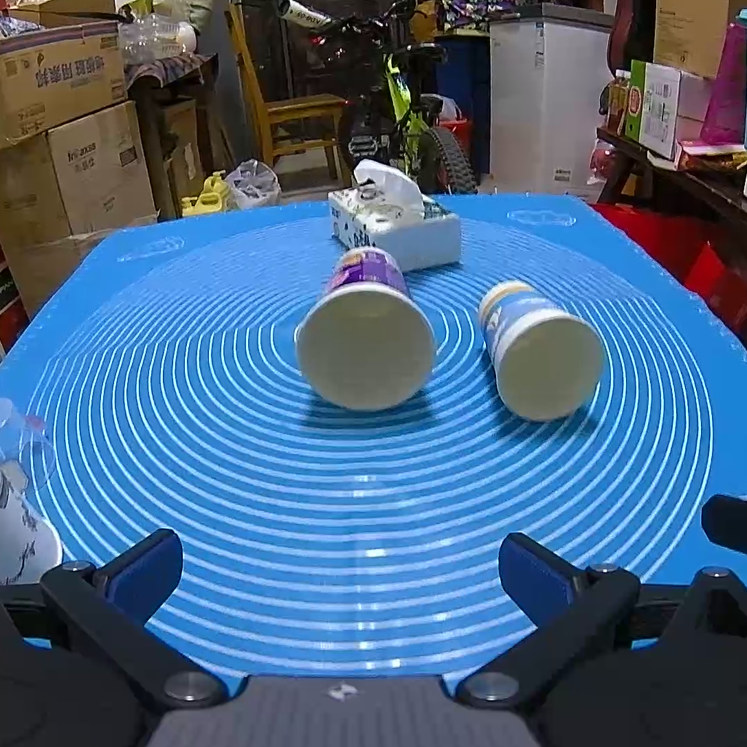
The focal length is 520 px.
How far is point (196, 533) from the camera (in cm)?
25.4
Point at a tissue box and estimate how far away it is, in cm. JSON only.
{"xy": [394, 227], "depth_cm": 42.5}
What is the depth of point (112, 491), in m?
0.279
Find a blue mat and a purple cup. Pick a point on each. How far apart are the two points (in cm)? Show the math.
Blue mat: at (220, 447), depth ≈ 30.2 cm
Purple cup: at (365, 347), depth ≈ 29.1 cm
Gap across the image ≈ 10.4 cm
Depth gap = 30.2 − 29.1 = 1.1 cm
Straight-line distance = √(gap across the image² + depth gap²) = √(10.4² + 1.1²) = 10.5 cm
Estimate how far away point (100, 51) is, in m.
0.886
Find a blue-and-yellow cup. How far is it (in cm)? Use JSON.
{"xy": [539, 361], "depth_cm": 27.4}
